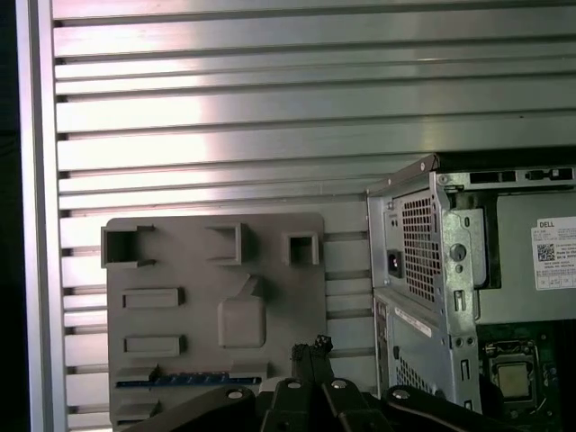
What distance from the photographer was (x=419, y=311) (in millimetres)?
253

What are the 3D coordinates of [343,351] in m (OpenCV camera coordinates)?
(0.058, 0.134, 0.364)

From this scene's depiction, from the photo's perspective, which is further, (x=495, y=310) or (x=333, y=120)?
(x=333, y=120)

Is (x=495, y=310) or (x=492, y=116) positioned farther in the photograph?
(x=492, y=116)

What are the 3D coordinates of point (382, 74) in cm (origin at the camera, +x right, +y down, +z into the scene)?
(10.1, -15.4, 37.3)

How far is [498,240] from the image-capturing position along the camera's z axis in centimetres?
19.9

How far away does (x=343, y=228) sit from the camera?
36.7 centimetres

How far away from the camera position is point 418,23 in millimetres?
375

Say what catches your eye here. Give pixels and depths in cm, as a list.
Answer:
- grey tray (193, 270): 35.7 cm

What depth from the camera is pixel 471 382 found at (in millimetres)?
194

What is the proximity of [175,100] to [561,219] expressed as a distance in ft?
1.13

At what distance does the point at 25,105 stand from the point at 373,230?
38.1 cm

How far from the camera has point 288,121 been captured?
37.1 cm

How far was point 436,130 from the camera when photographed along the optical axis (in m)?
0.37

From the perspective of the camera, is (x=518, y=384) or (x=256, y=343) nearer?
(x=256, y=343)

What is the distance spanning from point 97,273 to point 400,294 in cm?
29.7

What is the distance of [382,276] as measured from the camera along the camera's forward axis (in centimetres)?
35.2

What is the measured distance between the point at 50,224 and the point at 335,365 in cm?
32.6
